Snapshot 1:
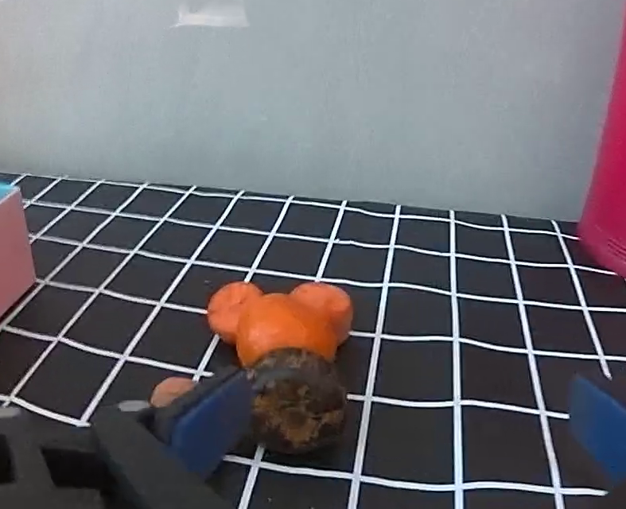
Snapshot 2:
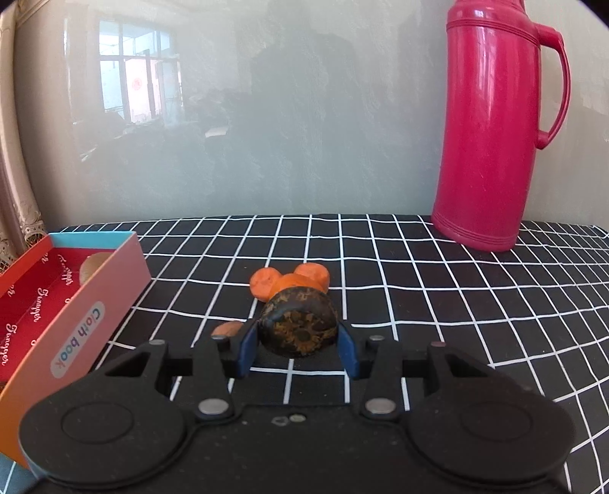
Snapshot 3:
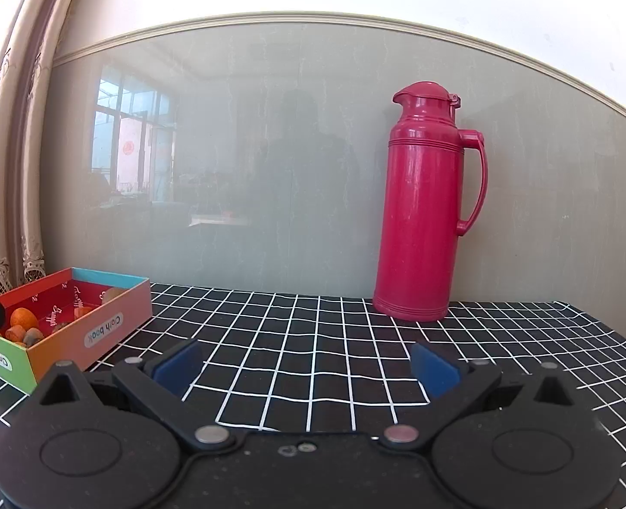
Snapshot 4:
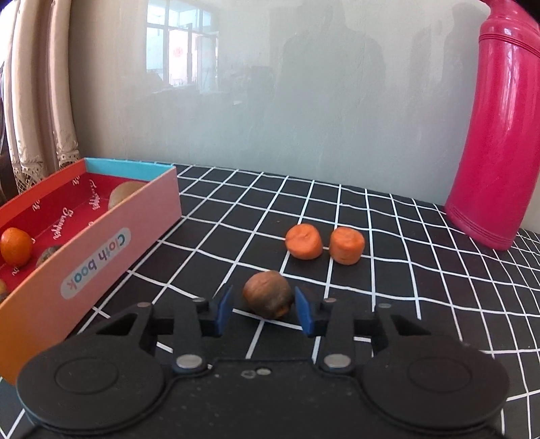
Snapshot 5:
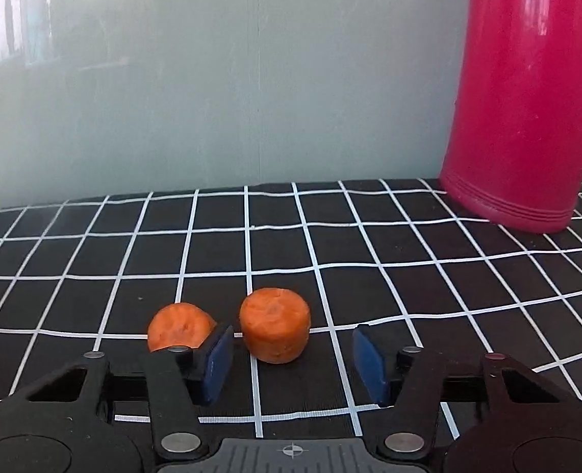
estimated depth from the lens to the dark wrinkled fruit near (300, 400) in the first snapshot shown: 213 millimetres.
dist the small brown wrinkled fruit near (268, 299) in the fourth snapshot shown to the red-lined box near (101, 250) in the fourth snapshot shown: 126 millimetres.
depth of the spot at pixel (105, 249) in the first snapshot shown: 365 millimetres.
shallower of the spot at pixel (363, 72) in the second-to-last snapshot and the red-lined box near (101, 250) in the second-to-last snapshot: The red-lined box near (101, 250) in the second-to-last snapshot.
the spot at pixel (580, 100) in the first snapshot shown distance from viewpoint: 409 millimetres.
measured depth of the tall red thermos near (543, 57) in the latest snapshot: 208 millimetres.
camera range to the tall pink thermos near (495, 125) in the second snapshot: 236 millimetres.
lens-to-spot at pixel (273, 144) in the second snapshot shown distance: 385 millimetres.
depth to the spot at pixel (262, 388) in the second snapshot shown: 175 millimetres.
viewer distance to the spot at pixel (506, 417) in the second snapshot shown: 43 millimetres.
